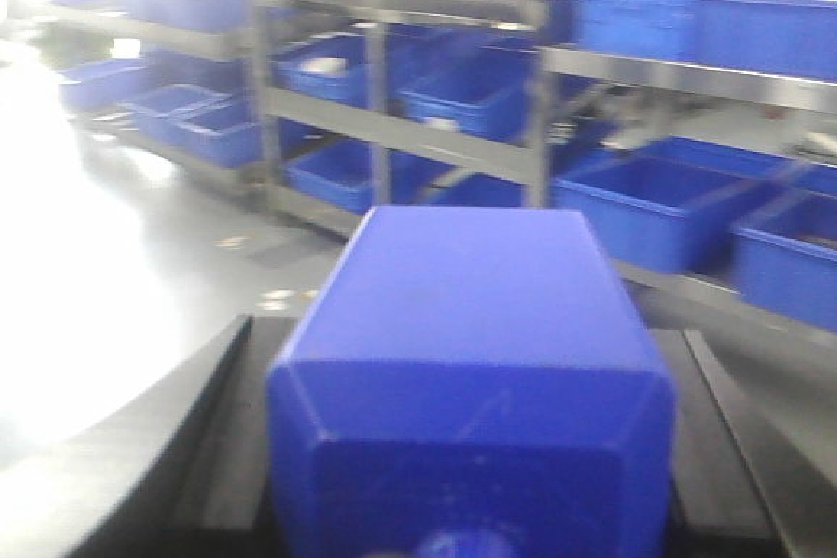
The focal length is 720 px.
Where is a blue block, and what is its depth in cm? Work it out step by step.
Position in the image: (471, 422)
Edges: (268, 400), (673, 403)
Size in the image = sqrt((673 - 268)**2 + (403 - 400)**2) = 405 px
Actual size ~ 4.4 cm
Distance = focal length * actual size / size in the image = 720 * 4.4 / 405 = 7.8 cm
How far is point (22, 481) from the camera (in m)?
0.073
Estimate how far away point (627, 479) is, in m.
0.073
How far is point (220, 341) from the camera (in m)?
0.106
